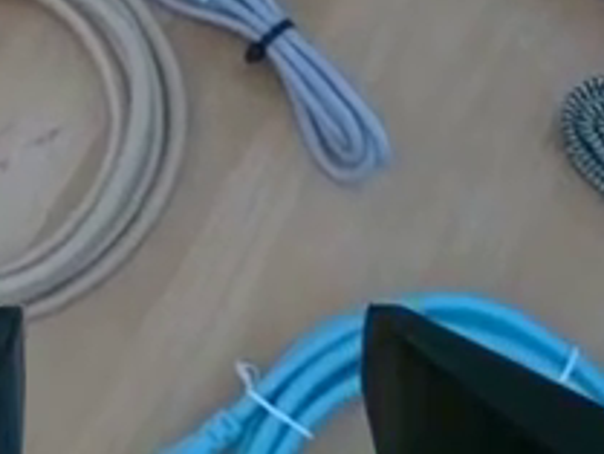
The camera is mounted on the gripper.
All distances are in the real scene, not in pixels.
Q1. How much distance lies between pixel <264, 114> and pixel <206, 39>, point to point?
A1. 1.3 inches

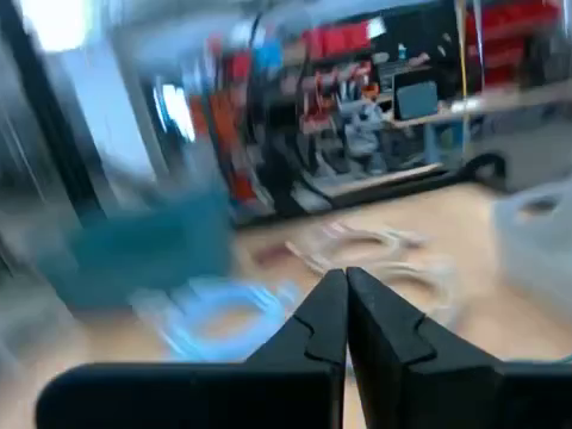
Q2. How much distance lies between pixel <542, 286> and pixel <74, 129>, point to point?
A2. 29.2 inches

